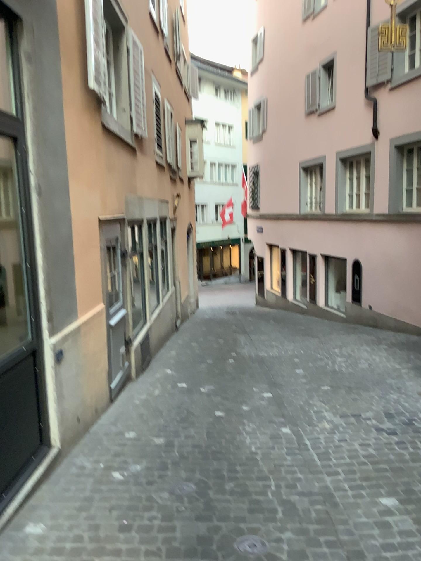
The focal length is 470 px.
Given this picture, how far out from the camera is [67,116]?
154 inches

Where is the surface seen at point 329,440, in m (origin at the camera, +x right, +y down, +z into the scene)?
(1.00, 1.38, 3.97)

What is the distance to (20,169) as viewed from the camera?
10.3 ft

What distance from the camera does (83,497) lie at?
9.92 ft

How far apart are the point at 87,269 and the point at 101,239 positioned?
65cm

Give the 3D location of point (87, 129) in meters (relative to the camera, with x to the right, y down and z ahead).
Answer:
(-1.17, -1.41, 4.39)

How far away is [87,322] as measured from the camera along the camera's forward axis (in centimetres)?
429

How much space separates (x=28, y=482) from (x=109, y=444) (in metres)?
0.91

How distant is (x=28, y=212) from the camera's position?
3209mm

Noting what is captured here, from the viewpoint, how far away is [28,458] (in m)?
3.11

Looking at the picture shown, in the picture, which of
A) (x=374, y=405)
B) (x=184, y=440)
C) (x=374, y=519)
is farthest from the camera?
(x=374, y=405)

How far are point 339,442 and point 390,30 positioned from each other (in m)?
3.87

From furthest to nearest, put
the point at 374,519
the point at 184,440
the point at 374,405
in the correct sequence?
the point at 374,405 → the point at 184,440 → the point at 374,519

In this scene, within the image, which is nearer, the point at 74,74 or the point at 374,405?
the point at 74,74

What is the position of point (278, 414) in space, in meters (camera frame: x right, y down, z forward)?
(0.67, 1.35, 4.64)

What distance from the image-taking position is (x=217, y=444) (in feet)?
12.8

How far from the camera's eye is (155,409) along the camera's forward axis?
4762 millimetres

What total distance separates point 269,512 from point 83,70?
3967 mm

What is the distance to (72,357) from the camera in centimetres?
392

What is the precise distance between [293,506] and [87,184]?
3.19 m

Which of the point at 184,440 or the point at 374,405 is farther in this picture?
the point at 374,405

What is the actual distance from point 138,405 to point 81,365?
1.04 metres

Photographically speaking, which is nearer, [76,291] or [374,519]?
[374,519]
